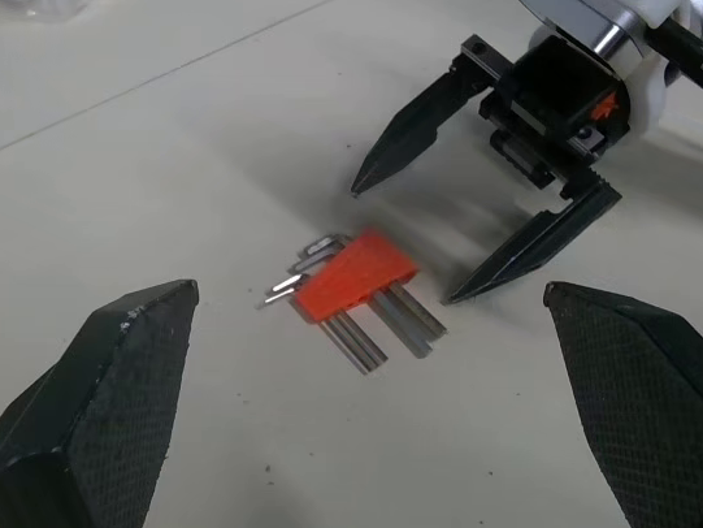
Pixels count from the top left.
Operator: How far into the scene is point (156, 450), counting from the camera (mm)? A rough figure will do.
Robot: About 79 millimeters
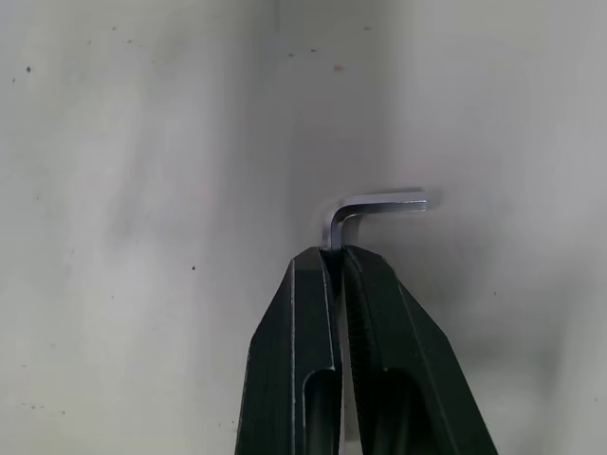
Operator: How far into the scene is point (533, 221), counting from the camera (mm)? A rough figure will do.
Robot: About 93 millimeters
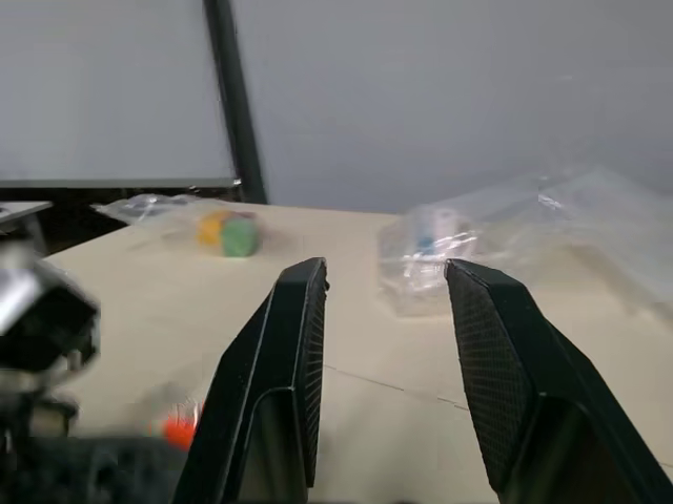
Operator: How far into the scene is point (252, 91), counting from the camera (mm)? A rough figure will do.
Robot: About 852 millimeters
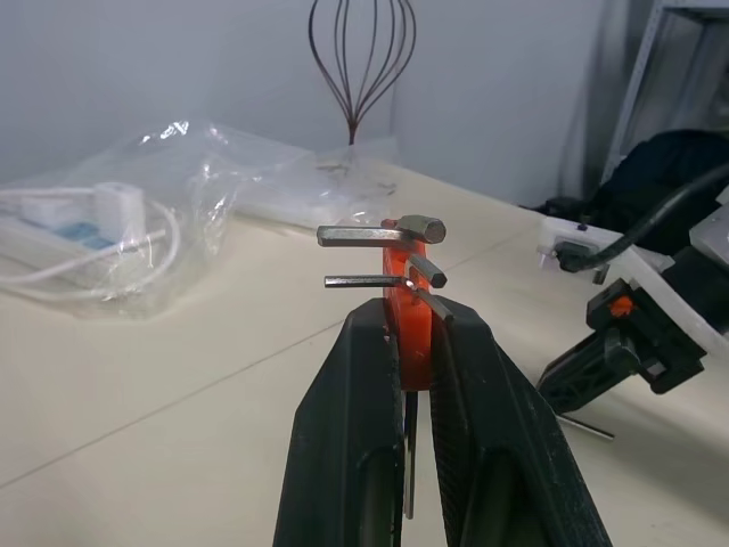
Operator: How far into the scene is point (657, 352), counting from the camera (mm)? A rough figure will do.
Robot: About 226 millimeters
